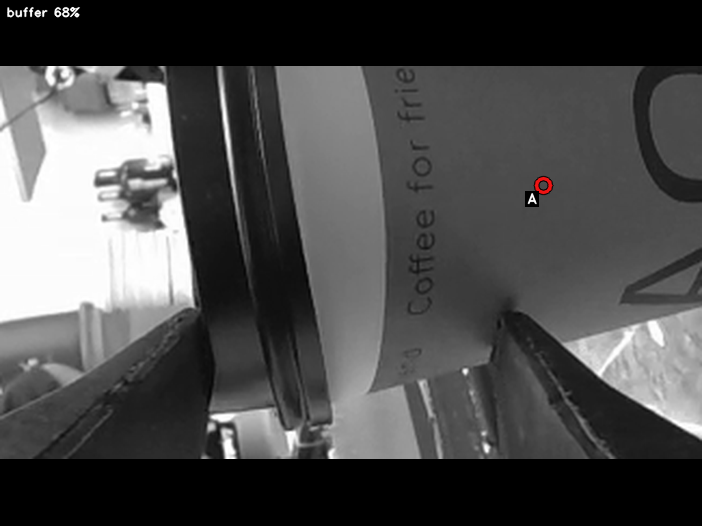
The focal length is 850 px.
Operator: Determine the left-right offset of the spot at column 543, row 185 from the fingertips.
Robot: Right 1.2 inches
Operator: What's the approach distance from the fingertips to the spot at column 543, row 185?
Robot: About 0.4 inches
